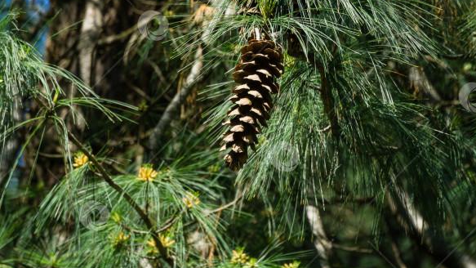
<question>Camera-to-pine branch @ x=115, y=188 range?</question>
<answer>1.224 meters.</answer>
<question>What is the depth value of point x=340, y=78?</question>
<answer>1.081 meters.</answer>
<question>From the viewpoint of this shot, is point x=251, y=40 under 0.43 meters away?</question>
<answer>No.</answer>
